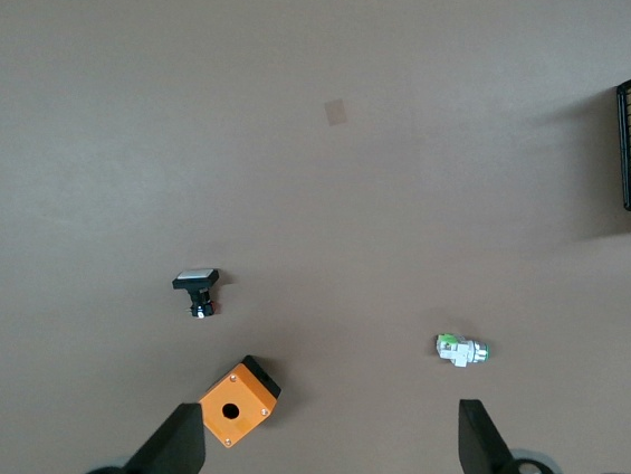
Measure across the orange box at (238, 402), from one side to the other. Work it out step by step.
Physical size ~ 7.3 cm
Opposite edges: (219, 380), (257, 424)
Apparent size = sqrt((257 - 219)**2 + (424 - 380)**2) = 58 px
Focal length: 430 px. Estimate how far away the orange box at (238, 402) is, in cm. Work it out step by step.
Depth = focal length * physical size / apparent size = 430 * 7.3 / 58 = 54.1 cm
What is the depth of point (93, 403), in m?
0.615
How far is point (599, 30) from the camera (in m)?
0.521
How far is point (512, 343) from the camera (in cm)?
58.1
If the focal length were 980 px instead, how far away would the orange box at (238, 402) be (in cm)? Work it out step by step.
Depth = focal length * physical size / apparent size = 980 * 7.3 / 58 = 123.3 cm
